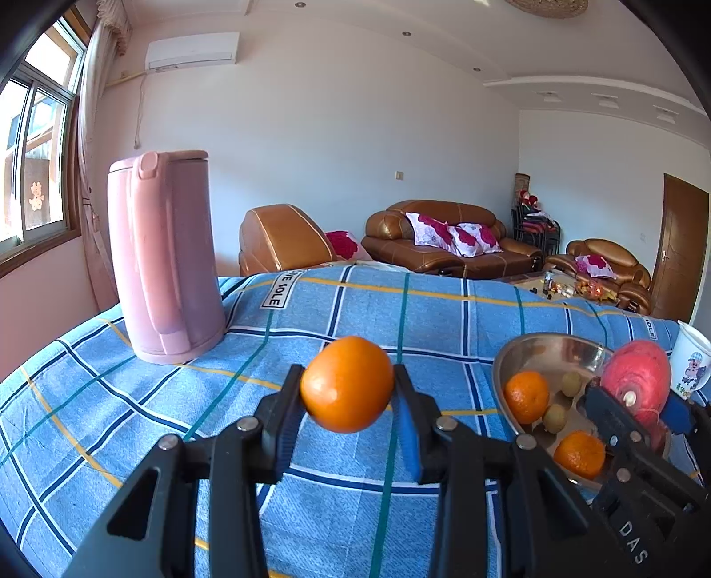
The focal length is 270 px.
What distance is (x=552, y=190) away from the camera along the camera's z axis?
10.015ft

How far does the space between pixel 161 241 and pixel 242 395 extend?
0.492ft

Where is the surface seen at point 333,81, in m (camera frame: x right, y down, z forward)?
(-0.131, -2.126, 1.959)

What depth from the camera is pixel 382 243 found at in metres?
2.414

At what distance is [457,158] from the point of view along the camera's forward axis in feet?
9.469

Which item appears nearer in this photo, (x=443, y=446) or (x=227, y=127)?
(x=443, y=446)

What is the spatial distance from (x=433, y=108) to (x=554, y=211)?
243.8 centimetres

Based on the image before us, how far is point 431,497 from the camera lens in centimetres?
14.1

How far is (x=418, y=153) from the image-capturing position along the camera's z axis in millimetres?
2638

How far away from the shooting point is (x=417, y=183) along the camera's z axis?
276.8 cm

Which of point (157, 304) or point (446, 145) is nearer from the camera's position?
point (157, 304)

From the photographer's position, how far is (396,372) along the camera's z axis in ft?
0.344

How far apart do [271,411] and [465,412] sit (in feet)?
0.647

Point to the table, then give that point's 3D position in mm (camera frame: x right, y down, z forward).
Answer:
(347, 498), at (0, 125, 143)

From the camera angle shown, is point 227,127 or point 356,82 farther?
point 356,82

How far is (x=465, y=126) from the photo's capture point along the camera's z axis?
109.11 inches

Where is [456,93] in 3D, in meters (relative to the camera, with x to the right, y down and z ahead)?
(1.399, -2.716, 2.515)

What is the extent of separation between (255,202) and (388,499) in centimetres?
238.1

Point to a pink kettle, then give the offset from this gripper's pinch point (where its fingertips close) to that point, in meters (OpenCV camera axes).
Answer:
[165, 258], offset (-0.142, -0.070, 0.045)
